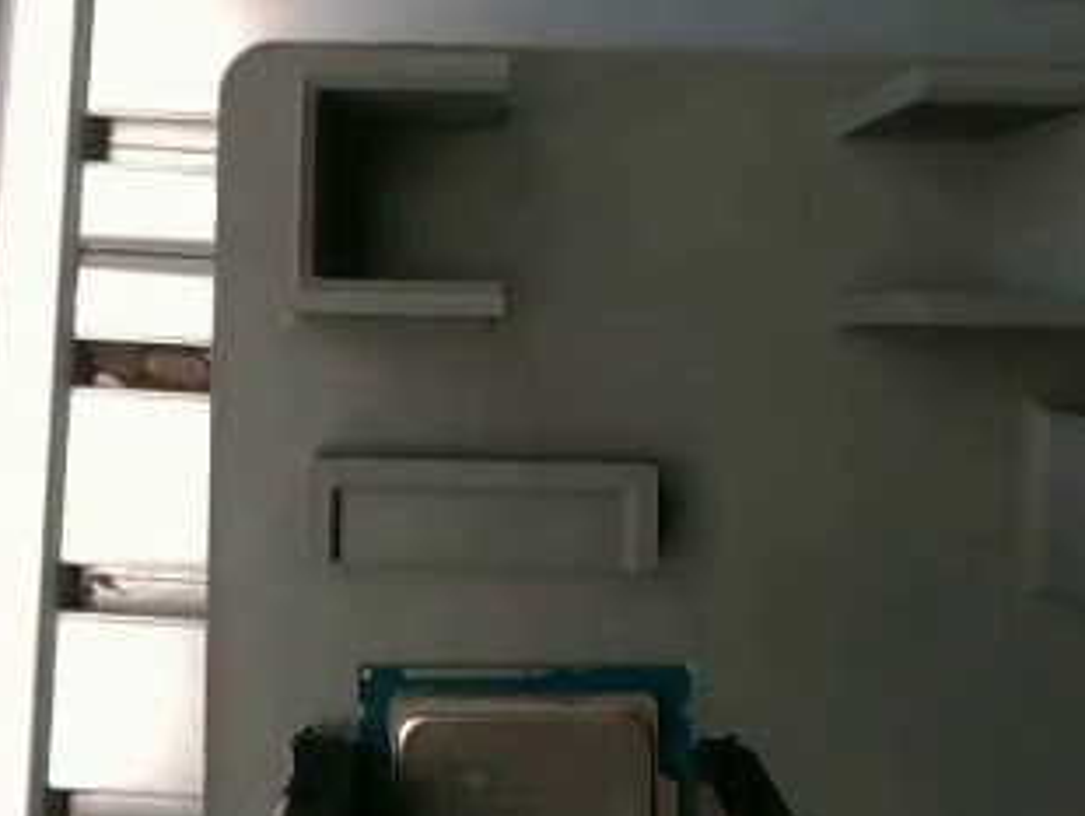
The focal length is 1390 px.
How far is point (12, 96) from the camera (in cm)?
24.7
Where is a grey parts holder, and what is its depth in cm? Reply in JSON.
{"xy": [1006, 162], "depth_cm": 23.5}
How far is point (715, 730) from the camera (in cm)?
23.8
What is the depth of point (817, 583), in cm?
24.0
